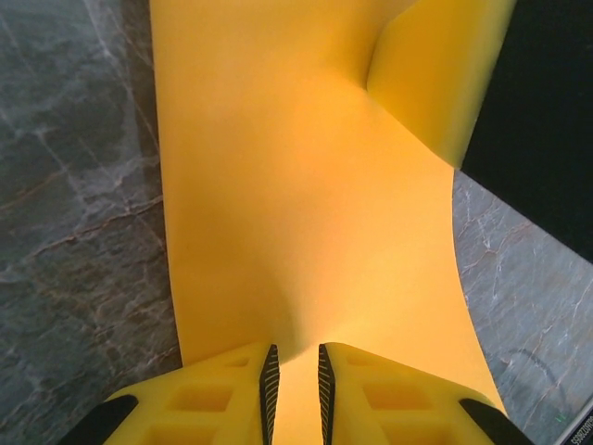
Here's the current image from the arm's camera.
Need the closer of pixel (460,96) and pixel (339,87) to the camera. -> Pixel (460,96)
Which sits further from the lens, pixel (485,197) or pixel (155,400)? -> Pixel (485,197)
the depth at pixel (108,373), in cm? -> Roughly 7.0 cm
